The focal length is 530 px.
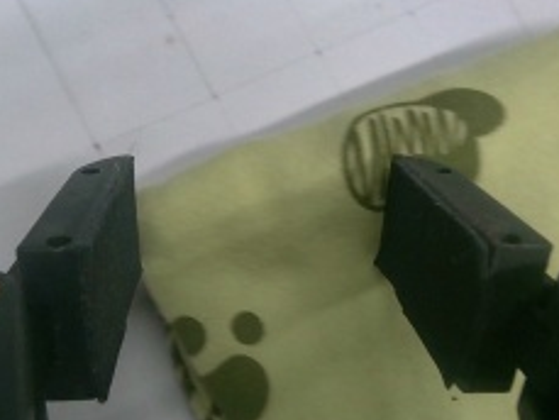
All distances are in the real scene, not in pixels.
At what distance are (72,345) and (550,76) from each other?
0.358ft

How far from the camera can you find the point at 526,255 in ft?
0.25

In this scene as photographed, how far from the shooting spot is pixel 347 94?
137 mm

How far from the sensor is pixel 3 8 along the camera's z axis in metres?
0.12

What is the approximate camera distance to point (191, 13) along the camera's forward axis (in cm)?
13.0

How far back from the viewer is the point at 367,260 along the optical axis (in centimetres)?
10.7

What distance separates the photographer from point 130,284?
0.312 feet

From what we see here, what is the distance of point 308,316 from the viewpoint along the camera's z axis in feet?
0.36

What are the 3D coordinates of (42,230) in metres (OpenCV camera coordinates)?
(-0.035, 0.003, 0.076)

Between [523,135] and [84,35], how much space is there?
0.10 metres

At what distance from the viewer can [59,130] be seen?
11.6 cm

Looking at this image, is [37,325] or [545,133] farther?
[545,133]

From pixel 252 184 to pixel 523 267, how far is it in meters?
0.05

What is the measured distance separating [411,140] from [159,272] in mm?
55

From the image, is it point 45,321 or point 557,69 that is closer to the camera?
point 45,321

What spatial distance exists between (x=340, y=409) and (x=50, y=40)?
105 millimetres

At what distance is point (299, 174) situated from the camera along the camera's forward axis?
0.364 feet

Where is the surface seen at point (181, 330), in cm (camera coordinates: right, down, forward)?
(-2.1, 2.5, 10.9)

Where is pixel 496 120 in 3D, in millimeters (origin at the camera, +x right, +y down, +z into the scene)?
(44, -18, 113)

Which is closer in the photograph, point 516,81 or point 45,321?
point 45,321

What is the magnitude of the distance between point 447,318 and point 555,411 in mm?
20
